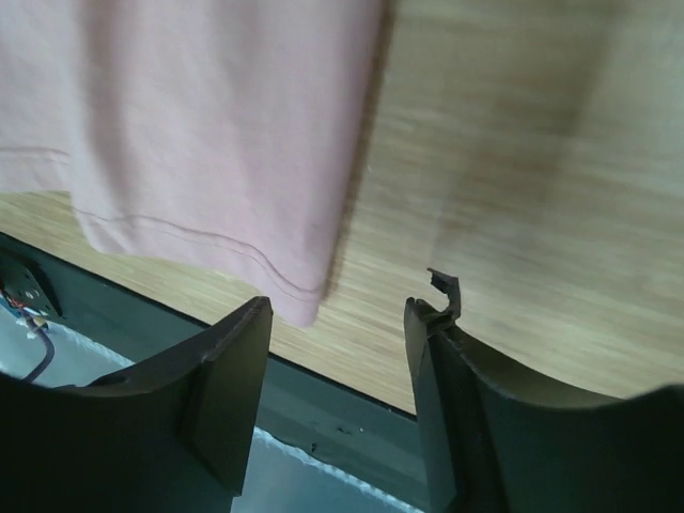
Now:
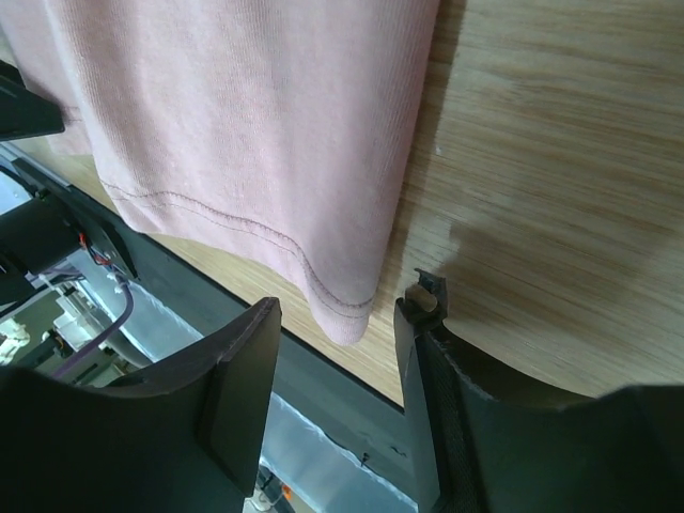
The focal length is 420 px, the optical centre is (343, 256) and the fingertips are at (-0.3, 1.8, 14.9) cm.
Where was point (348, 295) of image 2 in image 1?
[308, 284]
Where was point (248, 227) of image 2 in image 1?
[214, 240]
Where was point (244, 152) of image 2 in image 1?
[218, 178]
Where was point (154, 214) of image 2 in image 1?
[123, 236]
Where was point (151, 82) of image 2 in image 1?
[139, 125]
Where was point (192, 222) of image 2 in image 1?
[159, 241]
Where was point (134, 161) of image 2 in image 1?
[113, 190]
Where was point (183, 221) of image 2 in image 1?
[150, 241]
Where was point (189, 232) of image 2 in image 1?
[154, 250]
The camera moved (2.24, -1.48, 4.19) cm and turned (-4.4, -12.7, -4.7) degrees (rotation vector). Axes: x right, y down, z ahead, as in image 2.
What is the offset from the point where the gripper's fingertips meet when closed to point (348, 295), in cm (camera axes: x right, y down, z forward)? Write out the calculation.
Same point in image 1: (308, 284)
Lens distortion: small
Corrected for the turn = (308, 284) rotated by (4.4, 12.7, 4.7) degrees = (401, 253)
Disparity in x = 401 - 348 = 53 px
Pixels from centre = 401 - 343 = 58 px
Depth = (focal length * move right - pixels from centre * move ahead) / disparity = (420 * 2.24 - 58 * 4.19) / 53 = (940.8 - 243.02) / 53 = 697.78 / 53 = 13.2 cm
Right of the camera = (x - centre x) * depth / focal length = (348 - 343) * 13.2 / 420 = 0.2 cm
Down from the camera = (y - centre y) * depth / focal length = (295 - 256) * 13.2 / 420 = 1.2 cm
Offset = (right, down, depth) - fingertips = (0.2, 1.2, 13.2) - (-0.3, 1.8, 14.9) = (0.5, -0.6, -1.7) cm
Between the fingers? maybe
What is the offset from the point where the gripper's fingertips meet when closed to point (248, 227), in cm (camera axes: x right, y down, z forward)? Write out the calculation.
Same point in image 1: (214, 240)
Lens distortion: small
Corrected for the turn = (214, 240) rotated by (4.4, 12.7, 4.7) degrees = (313, 202)
Disparity in x = 313 - 248 = 65 px
Pixels from centre = 313 - 343 = -30 px
Depth = (focal length * move right - pixels from centre * move ahead) / disparity = (420 * 2.24 - (-30) * 4.19) / 65 = (940.8 - (-125.7)) / 65 = 1066.5 / 65 = 16.4 cm
Right of the camera = (x - centre x) * depth / focal length = (248 - 343) * 16.4 / 420 = -3.7 cm
Down from the camera = (y - centre y) * depth / focal length = (227 - 256) * 16.4 / 420 = -1.1 cm
Offset = (right, down, depth) - fingertips = (-3.7, -1.1, 16.4) - (-0.3, 1.8, 14.9) = (-3.4, -2.9, 1.5) cm
Between the fingers? no
